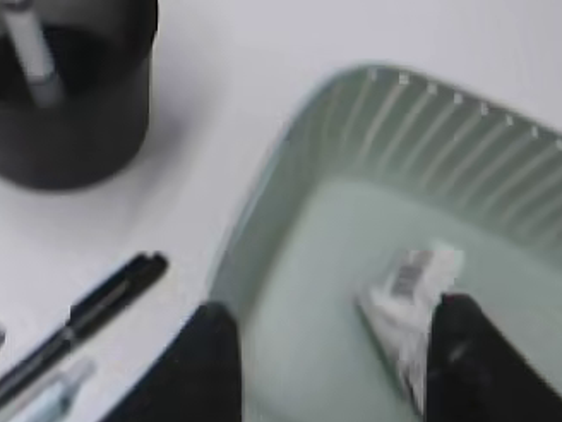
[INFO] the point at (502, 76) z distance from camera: 16 inches
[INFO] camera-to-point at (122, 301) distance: 14 inches
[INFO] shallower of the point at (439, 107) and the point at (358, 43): the point at (439, 107)
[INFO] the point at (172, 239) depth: 14 inches
